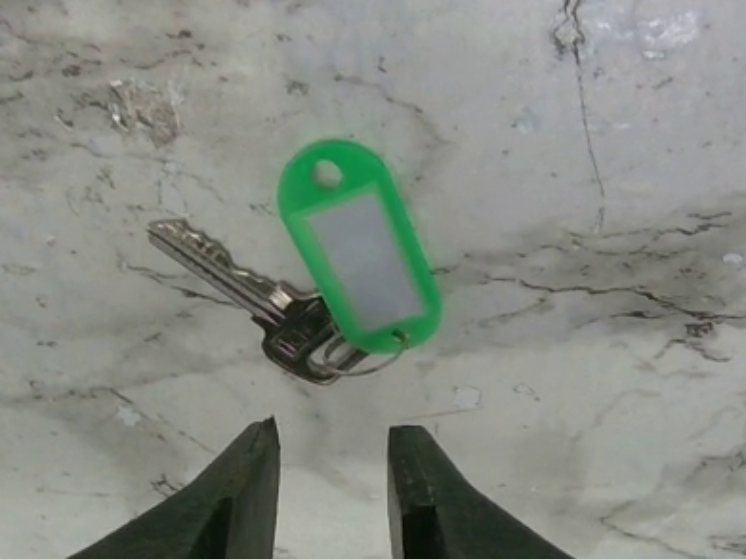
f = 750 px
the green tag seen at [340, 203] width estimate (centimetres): 2.2
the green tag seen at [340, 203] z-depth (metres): 0.141
